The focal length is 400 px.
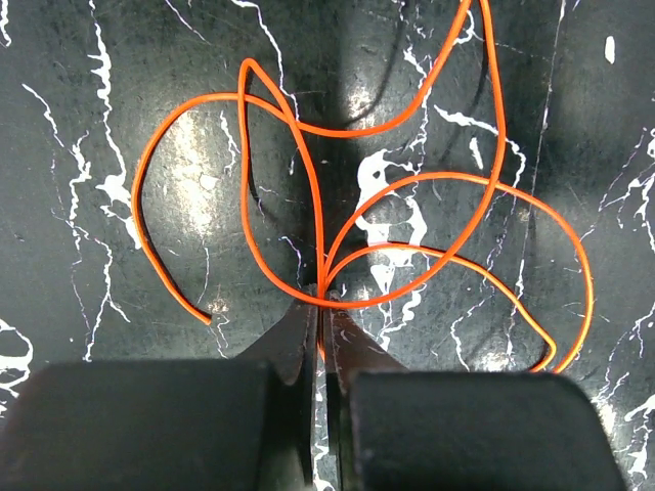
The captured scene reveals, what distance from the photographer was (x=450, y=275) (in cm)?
15.3

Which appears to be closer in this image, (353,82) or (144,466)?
(144,466)

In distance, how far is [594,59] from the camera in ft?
0.411

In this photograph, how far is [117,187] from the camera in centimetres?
13.2

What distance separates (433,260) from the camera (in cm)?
15.0

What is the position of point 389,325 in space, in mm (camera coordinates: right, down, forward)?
(24, 31, 160)

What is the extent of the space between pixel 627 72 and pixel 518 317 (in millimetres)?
94

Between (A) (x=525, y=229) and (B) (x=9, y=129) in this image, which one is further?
(A) (x=525, y=229)

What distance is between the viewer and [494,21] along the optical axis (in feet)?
0.393

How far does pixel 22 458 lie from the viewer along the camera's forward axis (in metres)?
0.030

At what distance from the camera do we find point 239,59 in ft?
0.393

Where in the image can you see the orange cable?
(301, 127)

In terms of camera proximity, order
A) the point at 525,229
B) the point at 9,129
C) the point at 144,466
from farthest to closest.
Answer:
the point at 525,229, the point at 9,129, the point at 144,466

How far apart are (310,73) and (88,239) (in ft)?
0.313

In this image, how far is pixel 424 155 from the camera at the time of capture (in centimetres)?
13.4

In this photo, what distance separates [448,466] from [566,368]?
0.176m

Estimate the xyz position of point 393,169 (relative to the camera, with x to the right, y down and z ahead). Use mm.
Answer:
(22, -27, 135)

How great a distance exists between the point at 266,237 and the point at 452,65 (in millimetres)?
83
